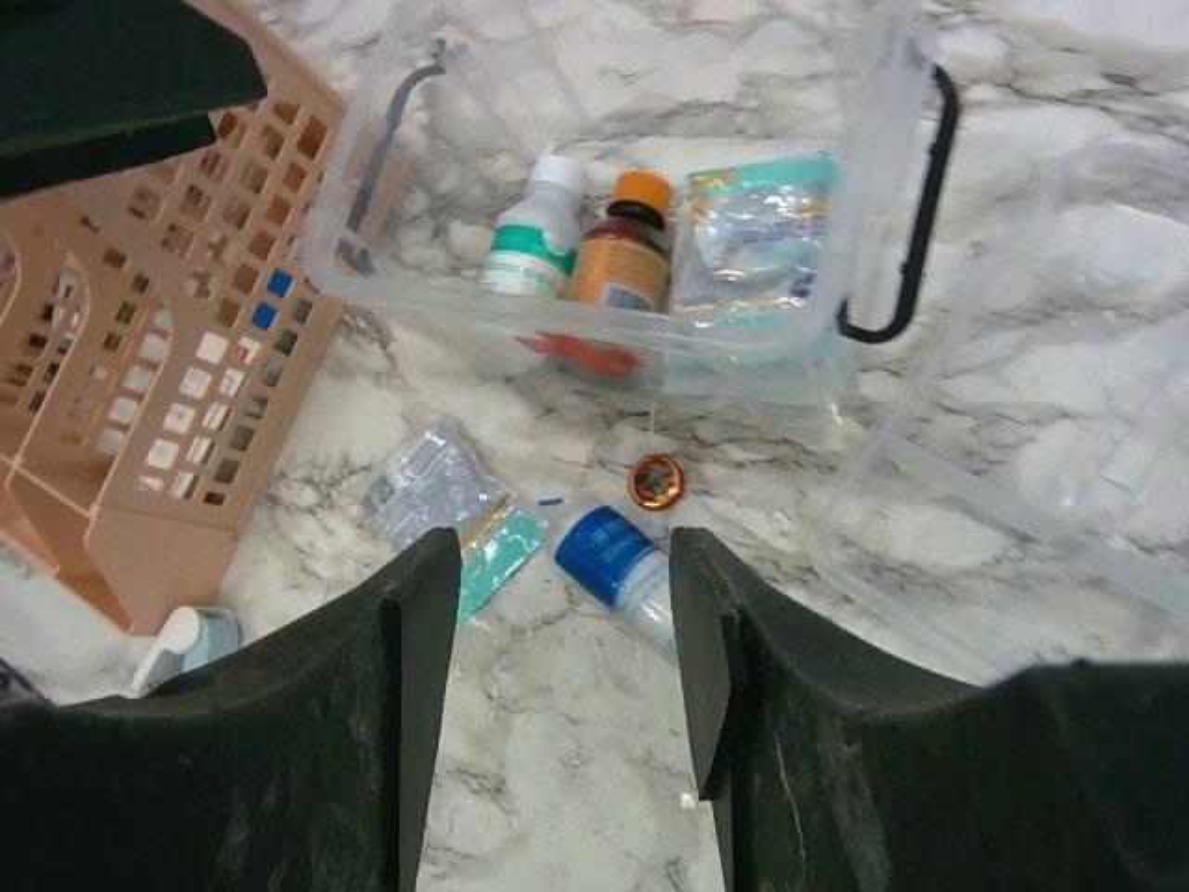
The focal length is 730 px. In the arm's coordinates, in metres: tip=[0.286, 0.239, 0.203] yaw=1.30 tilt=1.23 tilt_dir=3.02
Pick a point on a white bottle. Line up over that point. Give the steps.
White bottle: at (601, 549)
Going straight down, the gripper lands at: (749, 618)
Gap right in the image ≈ -0.055 m
Gap up in the image ≈ 0.028 m
Image right, in the arm's axes = (cos(yaw), sin(yaw)) = (cos(1.30), sin(1.30)) = (0.267, 0.964)
Image up, in the arm's axes = (-sin(yaw), cos(yaw)) = (-0.964, 0.267)
Move = gap right × image right + gap up × image up = -0.055 × (0.267, 0.964) + 0.028 × (-0.964, 0.267) = (-0.042, -0.046) m
Target = tip + move = (0.286, 0.239) + (-0.042, -0.046) = (0.244, 0.193) m
Distance to move = √((-0.042)² + (-0.046)²) = 0.062 m
Lined up to begin with (within 0.02 m)? 0.062 ≥ 0.02, so no
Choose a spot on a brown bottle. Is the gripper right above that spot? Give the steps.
Brown bottle: at (621, 270)
Going straight down, the gripper lands at: (749, 618)
Gap right in the image ≈ -0.035 m
Gap up in the image ≈ 0.150 m
Image right, in the arm's axes = (cos(yaw), sin(yaw)) = (cos(1.30), sin(1.30)) = (0.267, 0.964)
Image up, in the arm's axes = (-sin(yaw), cos(yaw)) = (-0.964, 0.267)
Move = gap right × image right + gap up × image up = -0.035 × (0.267, 0.964) + 0.150 × (-0.964, 0.267) = (-0.154, 0.006) m
Target = tip + move = (0.286, 0.239) + (-0.154, 0.006) = (0.132, 0.245) m
Distance to move = √((-0.154)² + 0.006²) = 0.154 m
Lined up (within 0.02 m)? 0.154 ≥ 0.02, so no
